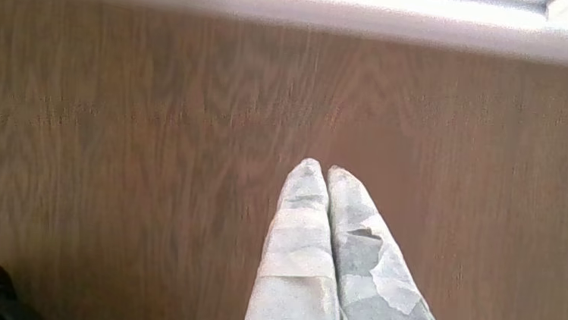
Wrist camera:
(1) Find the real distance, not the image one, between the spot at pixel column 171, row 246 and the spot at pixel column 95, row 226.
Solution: Roughly 9.8 centimetres in a straight line.
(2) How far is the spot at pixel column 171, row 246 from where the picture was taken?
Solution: Looks like 59.8 centimetres.
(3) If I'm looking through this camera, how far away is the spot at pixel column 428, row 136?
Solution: The camera is 61.8 centimetres from the spot at pixel column 428, row 136.
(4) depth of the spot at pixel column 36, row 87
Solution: About 60.5 centimetres.
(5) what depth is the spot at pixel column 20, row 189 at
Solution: I'd estimate 59.6 centimetres.
